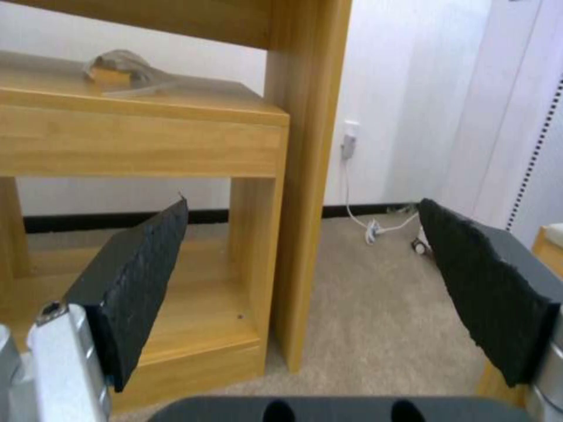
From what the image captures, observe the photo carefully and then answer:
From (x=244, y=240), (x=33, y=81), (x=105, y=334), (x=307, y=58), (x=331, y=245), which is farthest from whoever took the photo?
(x=331, y=245)

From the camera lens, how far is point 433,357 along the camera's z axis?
2.763 feet

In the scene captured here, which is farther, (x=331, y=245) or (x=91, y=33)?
(x=331, y=245)

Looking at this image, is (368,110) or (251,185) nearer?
(251,185)

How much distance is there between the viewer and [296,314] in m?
0.68

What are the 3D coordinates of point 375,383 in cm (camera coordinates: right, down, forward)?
(24.8, 34.5, 74.6)

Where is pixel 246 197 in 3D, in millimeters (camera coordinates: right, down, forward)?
(-92, -24, 748)

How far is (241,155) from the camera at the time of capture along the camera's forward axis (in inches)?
20.03

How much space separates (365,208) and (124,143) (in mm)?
1323

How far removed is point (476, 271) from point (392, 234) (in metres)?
1.42

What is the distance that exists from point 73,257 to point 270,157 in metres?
0.64

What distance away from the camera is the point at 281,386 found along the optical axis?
0.70 m

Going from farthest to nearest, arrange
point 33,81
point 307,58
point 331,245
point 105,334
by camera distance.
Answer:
point 331,245
point 307,58
point 33,81
point 105,334

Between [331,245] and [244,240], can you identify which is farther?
[331,245]

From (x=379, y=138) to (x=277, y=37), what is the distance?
0.87m

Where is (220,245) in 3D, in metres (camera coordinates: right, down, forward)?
(-0.203, 0.090, 0.949)

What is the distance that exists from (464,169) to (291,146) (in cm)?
82.0

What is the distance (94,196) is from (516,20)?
1543 millimetres

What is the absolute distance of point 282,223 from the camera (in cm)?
71.8

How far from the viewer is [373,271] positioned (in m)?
1.15

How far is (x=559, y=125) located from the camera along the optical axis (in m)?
0.88

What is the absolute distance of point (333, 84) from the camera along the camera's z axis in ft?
1.68

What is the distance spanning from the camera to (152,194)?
3.723ft
